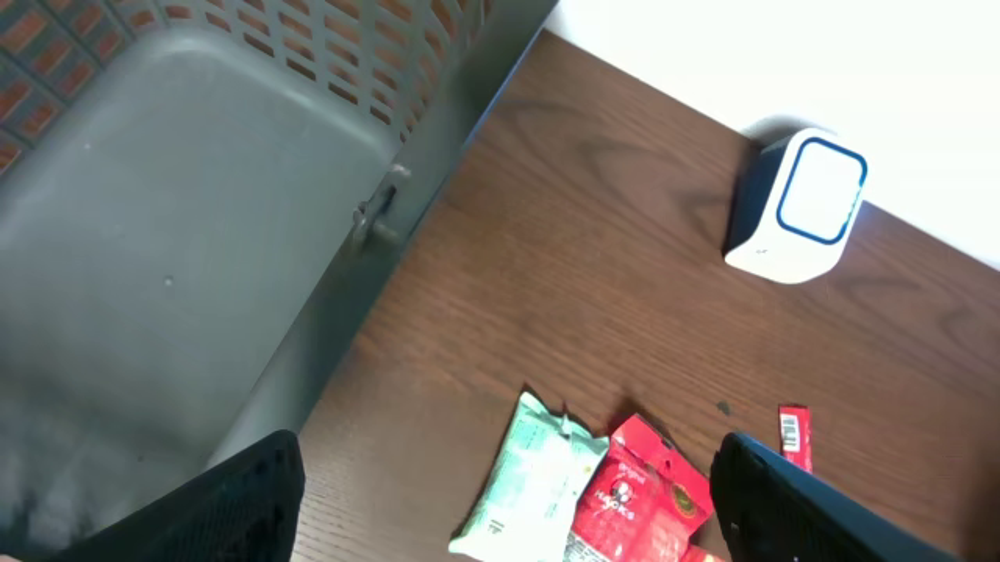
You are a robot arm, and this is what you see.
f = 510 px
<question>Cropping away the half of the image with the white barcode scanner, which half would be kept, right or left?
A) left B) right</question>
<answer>A</answer>
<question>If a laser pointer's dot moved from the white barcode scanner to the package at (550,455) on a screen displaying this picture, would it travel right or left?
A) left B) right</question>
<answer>A</answer>
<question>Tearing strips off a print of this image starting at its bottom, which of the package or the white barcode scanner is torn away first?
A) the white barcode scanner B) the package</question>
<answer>B</answer>
